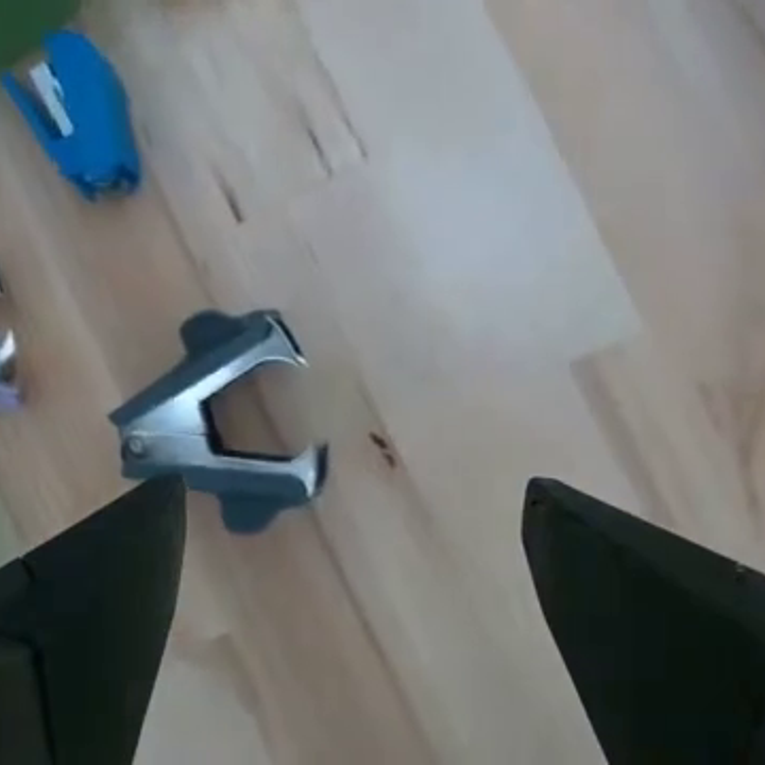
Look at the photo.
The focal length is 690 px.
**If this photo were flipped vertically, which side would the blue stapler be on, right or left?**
left

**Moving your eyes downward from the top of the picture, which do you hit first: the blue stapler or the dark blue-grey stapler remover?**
the blue stapler

